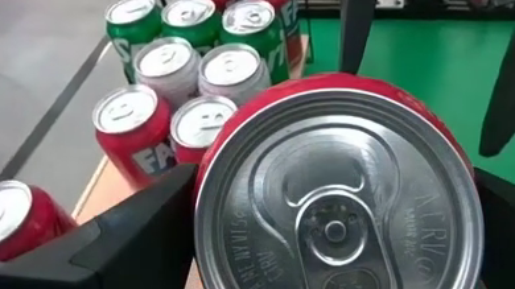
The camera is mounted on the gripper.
Determine whether the gripper is lined up with the Sprite can at <254, 28> to a tolerance of 0.8 inches.
=> No.
Where does the red can at <131, 112> sit laterally compared with the fingertips? I need it in inches.
=> Looks like 5.6 inches to the left.
How far is the red can at <131, 112> in front of your fingers, counting only the direction they point? I need it in inches.
=> That'd be 9.1 inches.
